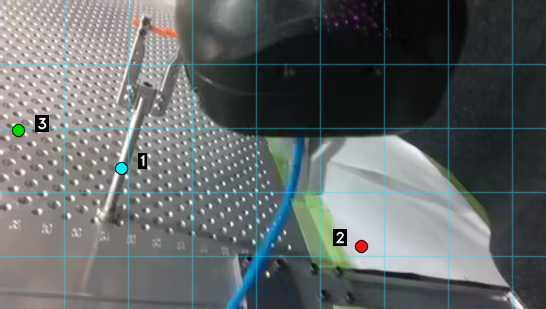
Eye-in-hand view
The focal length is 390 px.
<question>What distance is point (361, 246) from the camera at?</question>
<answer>~17.8in</answer>
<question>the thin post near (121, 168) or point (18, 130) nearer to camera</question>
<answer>the thin post near (121, 168)</answer>
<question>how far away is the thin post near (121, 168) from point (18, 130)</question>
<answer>~5.2in</answer>
